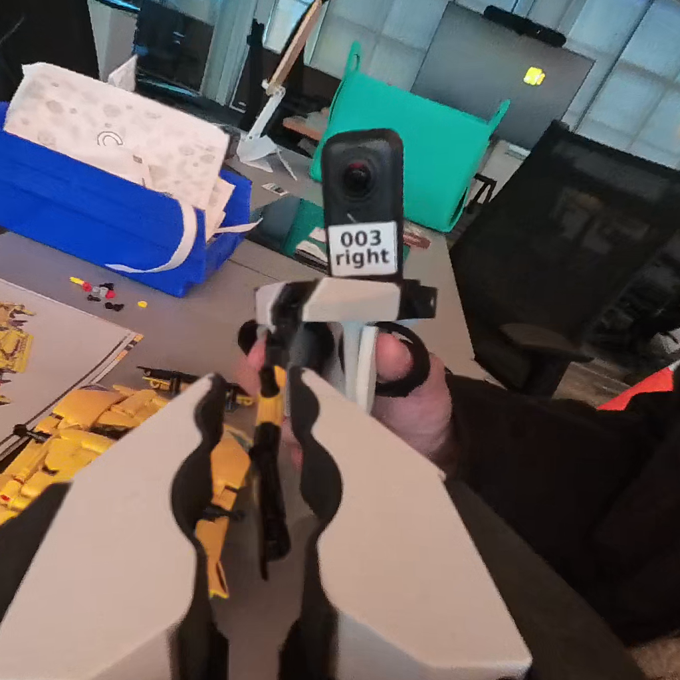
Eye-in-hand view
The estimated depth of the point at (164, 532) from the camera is 7.7 centimetres.
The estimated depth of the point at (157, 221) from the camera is 54.2 centimetres.
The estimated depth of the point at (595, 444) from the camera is 40.2 centimetres.
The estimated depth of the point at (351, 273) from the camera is 34.1 centimetres.
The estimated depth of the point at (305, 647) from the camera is 26.7 centimetres.
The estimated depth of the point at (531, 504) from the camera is 38.8 centimetres.
